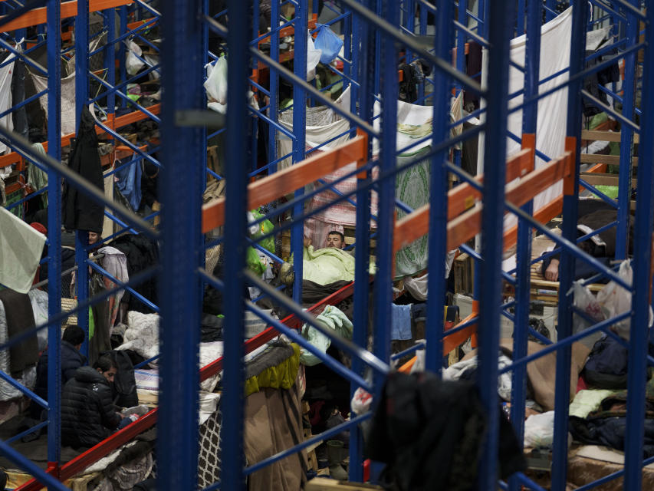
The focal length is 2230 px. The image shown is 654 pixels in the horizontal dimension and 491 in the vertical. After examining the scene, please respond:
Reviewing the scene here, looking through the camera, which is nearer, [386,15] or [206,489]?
[386,15]

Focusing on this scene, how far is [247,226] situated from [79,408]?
9.52 meters

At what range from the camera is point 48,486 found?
358 inches

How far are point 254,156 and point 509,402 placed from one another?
1463 cm

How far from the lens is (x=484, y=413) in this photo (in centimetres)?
741

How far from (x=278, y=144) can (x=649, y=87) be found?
16.6m

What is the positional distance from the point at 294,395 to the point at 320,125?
8.68 metres

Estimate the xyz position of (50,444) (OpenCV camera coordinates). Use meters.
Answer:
(-1.99, 1.43, 16.05)

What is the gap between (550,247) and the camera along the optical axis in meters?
19.5

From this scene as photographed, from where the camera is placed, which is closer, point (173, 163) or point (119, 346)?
point (173, 163)

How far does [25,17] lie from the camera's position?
784 inches

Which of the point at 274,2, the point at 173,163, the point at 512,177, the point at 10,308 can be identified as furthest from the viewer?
the point at 274,2

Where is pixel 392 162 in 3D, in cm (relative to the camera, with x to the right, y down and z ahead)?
(31, -40, 1060)

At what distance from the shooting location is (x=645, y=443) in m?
14.0

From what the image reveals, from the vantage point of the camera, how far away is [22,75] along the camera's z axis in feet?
79.4

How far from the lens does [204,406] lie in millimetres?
18482

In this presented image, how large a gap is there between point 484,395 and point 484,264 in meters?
0.44

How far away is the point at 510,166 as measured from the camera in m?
12.5

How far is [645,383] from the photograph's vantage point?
10512mm

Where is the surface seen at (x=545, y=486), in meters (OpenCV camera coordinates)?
(1.42, 1.56, 14.46)

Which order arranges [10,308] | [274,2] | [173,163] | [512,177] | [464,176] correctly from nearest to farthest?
[173,163]
[464,176]
[512,177]
[10,308]
[274,2]

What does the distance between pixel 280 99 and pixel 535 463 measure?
19776mm

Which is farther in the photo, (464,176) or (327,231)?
(327,231)
